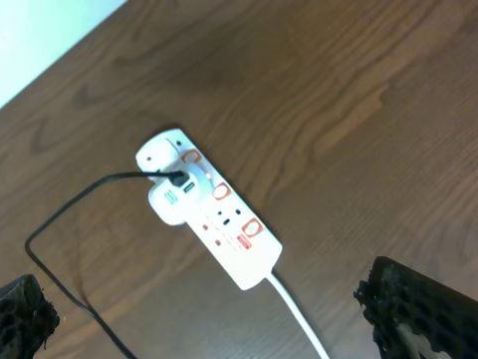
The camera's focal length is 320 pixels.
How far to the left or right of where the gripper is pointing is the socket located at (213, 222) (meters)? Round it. It's 0.02 meters right.
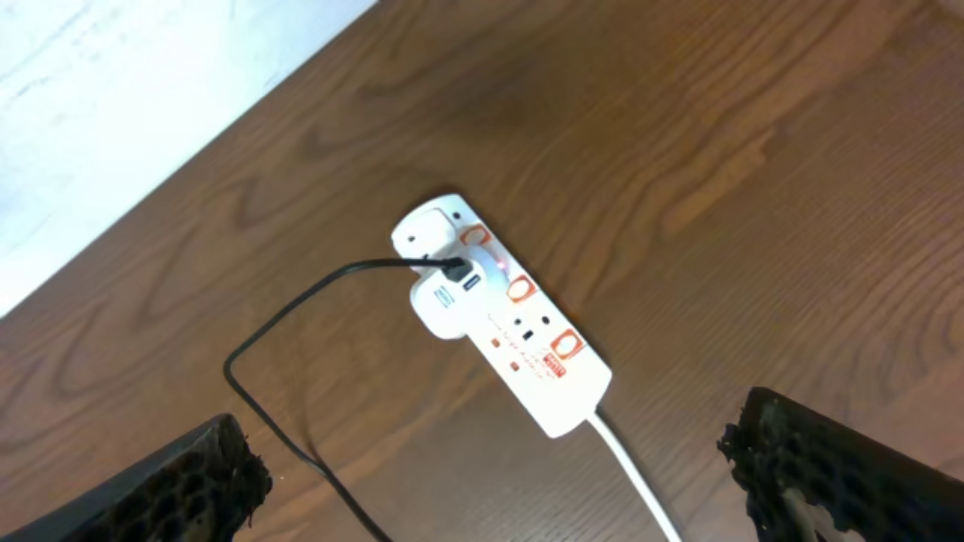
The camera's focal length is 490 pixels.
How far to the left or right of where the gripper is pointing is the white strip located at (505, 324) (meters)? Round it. It's 0.02 meters right.
